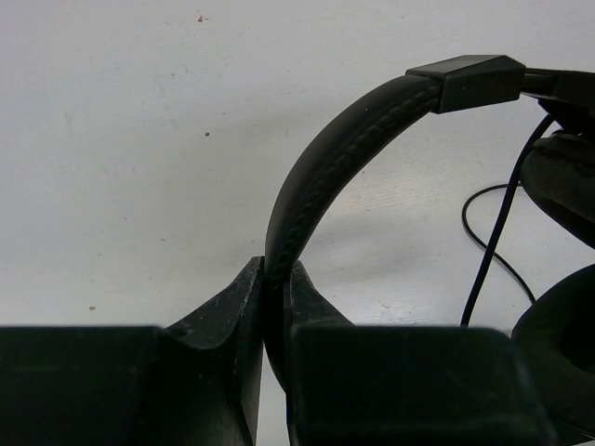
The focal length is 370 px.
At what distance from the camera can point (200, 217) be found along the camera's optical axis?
38.0 centimetres

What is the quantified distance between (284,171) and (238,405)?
0.32m

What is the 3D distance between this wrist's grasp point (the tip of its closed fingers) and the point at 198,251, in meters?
0.25

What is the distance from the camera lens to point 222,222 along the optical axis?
1.242 feet

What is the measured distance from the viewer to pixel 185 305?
0.38 metres

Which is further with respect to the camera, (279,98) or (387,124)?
(279,98)

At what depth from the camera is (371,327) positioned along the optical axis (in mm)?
34

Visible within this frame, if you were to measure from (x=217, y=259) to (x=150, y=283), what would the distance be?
0.249ft

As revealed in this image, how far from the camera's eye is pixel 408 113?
0.327 feet

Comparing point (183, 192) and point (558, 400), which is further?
point (183, 192)

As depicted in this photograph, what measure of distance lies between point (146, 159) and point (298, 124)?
6.53 inches

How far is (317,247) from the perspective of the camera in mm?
371

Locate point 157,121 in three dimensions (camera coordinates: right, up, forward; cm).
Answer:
(-14.2, 11.3, 38.9)

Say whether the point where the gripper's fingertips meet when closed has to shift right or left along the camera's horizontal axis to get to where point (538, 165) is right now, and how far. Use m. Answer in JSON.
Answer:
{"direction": "right", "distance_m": 0.092}

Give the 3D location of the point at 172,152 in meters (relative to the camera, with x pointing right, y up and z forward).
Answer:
(-0.125, 0.078, 0.386)

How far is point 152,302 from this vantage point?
380mm

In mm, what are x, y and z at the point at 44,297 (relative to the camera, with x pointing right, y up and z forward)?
(-265, -77, 388)

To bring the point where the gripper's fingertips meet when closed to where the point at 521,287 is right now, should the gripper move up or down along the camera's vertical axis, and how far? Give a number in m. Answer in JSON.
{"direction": "down", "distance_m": 0.043}

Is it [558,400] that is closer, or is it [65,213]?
[558,400]

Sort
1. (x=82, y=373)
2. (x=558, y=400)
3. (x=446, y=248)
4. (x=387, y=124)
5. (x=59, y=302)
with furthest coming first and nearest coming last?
(x=59, y=302) → (x=446, y=248) → (x=558, y=400) → (x=387, y=124) → (x=82, y=373)

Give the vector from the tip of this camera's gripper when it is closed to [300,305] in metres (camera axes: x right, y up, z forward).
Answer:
(0.008, -0.003, -0.056)

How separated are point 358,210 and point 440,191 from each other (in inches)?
3.30

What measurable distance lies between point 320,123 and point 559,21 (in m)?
0.26

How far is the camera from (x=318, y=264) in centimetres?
37.0

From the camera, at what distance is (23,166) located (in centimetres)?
39.7

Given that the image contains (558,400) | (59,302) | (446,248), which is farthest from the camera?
(59,302)

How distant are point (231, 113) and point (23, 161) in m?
0.24
